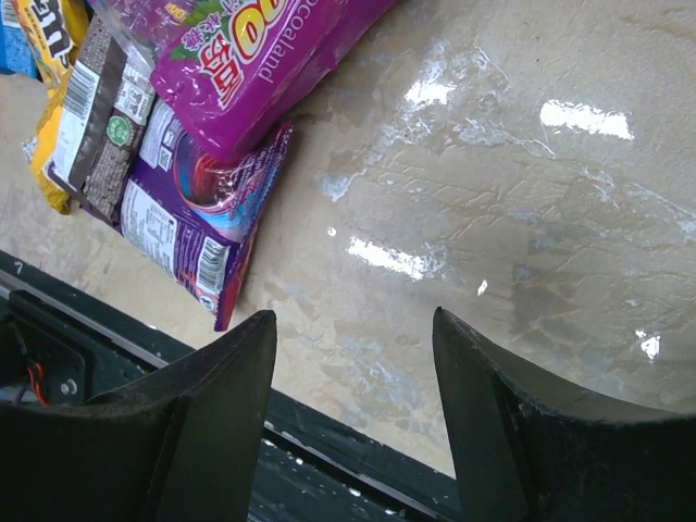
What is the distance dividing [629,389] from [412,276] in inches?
4.45

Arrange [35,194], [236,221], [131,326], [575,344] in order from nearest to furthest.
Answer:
[575,344] → [236,221] → [131,326] → [35,194]

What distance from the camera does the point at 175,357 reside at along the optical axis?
1.068 ft

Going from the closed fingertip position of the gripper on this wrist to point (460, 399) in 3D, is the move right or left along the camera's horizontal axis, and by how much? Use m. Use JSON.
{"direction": "right", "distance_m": 0.028}

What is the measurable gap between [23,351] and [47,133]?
0.212 m

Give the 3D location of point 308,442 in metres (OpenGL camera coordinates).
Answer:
(-0.032, -0.115, -0.282)

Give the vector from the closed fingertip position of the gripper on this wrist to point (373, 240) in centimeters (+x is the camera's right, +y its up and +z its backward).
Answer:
(1.1, 3.3, -8.7)

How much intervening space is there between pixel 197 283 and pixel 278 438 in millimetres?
120

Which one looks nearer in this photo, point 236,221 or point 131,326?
point 236,221

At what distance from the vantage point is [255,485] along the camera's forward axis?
301 mm

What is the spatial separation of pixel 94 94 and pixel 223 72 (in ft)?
0.392

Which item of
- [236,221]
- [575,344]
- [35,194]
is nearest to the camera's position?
[575,344]

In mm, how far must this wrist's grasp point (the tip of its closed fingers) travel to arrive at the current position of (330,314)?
109

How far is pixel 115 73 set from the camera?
24.4 centimetres

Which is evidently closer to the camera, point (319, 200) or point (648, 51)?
point (648, 51)

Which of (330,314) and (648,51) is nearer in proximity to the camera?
(648,51)

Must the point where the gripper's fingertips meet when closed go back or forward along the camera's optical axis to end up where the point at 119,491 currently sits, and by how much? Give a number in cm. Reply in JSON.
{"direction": "back", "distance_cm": 9.2}

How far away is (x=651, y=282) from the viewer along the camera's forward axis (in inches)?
7.17

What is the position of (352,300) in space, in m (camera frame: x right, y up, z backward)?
(-0.002, -0.019, -0.248)

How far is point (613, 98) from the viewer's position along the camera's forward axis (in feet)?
0.583

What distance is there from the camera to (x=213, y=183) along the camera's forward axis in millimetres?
233

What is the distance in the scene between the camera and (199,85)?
0.617 ft

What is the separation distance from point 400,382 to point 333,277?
2.80 inches

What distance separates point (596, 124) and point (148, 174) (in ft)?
0.812

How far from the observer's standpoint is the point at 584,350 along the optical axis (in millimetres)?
198

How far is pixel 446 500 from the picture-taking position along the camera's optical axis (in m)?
0.244

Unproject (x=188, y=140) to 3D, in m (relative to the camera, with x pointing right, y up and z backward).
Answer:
(-0.094, 0.071, -0.238)
